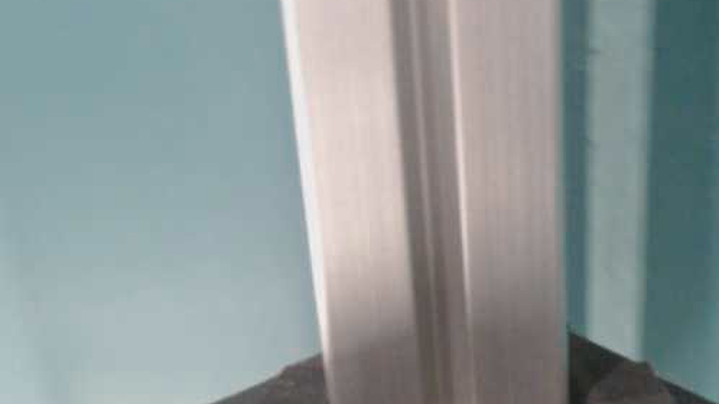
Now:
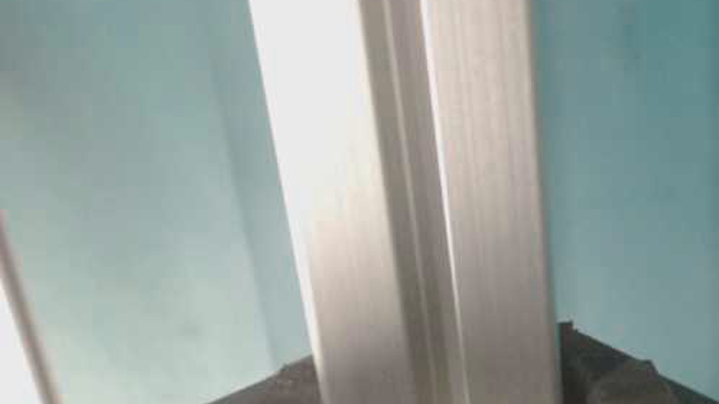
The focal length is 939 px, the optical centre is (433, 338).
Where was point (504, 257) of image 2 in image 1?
moved
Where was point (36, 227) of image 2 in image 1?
out of view
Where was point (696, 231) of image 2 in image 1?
out of view
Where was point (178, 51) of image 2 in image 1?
out of view
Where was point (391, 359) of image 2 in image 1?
moved
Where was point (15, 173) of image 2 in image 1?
out of view
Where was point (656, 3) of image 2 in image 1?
out of view
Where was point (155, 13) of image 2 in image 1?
out of view
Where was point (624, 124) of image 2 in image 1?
out of view
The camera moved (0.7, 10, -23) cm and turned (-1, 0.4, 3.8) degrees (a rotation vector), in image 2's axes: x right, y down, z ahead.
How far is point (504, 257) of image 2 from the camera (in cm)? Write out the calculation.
Same point in image 1: it moved, so can't triangulate
Depth by eye ≈ 10.9 cm
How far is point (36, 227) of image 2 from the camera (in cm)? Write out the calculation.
Same point in image 1: out of view, so can't triangulate
Depth by eye ≈ 49.6 cm
